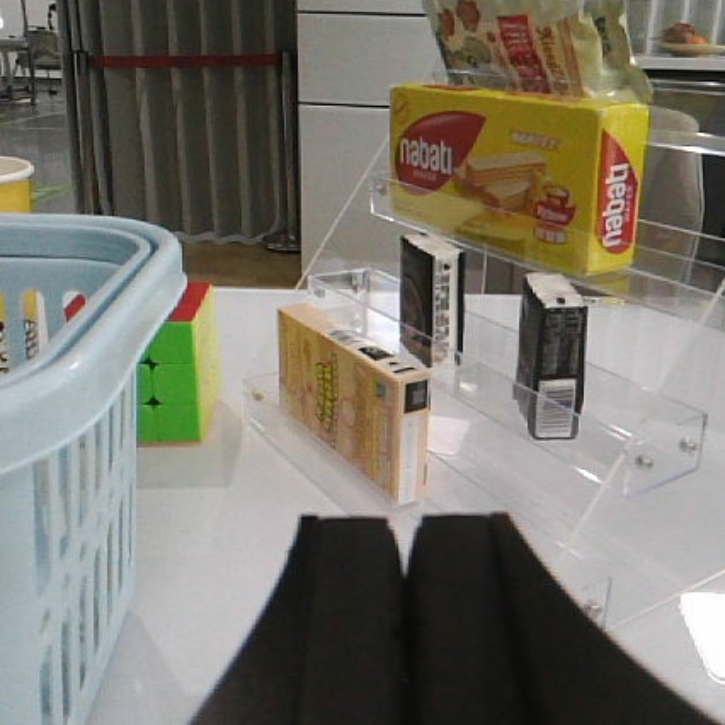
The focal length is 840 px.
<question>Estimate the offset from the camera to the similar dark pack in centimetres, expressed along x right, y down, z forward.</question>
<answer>[2.5, -3.1, 50.0]</answer>
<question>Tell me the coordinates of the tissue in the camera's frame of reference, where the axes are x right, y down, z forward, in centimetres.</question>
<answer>[8.1, 0.3, 41.3]</answer>
